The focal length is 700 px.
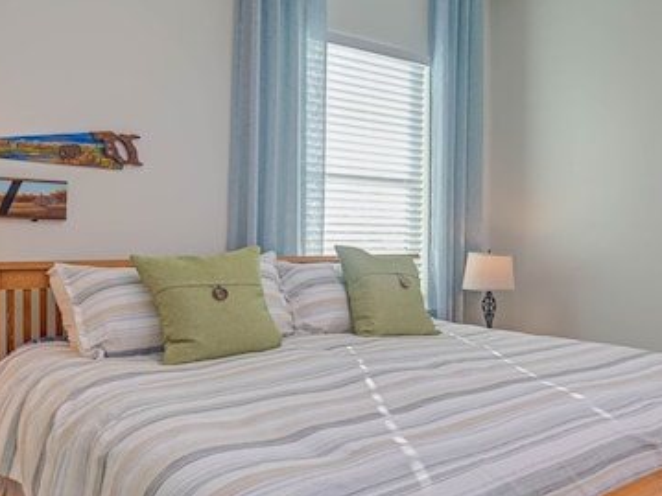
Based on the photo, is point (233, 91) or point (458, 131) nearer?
point (233, 91)

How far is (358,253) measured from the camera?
303 centimetres

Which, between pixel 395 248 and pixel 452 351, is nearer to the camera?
pixel 452 351

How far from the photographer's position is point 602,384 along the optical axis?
6.03 feet

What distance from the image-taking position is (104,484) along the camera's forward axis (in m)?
1.49

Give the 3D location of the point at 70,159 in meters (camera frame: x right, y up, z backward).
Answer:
(-1.01, 0.35, -2.85)

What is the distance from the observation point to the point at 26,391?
2141 mm

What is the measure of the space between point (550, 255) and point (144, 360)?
2436 mm

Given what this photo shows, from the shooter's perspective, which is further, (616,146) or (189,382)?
(616,146)

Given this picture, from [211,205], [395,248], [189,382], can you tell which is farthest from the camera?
[395,248]

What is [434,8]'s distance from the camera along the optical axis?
154 inches

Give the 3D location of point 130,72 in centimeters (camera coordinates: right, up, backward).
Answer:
(-83, 74, -298)

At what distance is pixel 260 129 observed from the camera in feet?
10.6

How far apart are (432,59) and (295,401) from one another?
273cm

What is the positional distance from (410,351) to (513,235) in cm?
195

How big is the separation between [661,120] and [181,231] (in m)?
2.37

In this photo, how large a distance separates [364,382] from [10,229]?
62.7 inches

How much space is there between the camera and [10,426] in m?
2.12

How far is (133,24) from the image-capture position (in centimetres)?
298

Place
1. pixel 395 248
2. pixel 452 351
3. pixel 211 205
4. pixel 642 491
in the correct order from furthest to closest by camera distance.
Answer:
pixel 395 248
pixel 211 205
pixel 452 351
pixel 642 491

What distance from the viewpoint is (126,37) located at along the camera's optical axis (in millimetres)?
2960

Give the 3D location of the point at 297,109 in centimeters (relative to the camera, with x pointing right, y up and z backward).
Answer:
(-15, 66, -331)

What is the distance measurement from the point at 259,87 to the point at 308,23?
46 cm
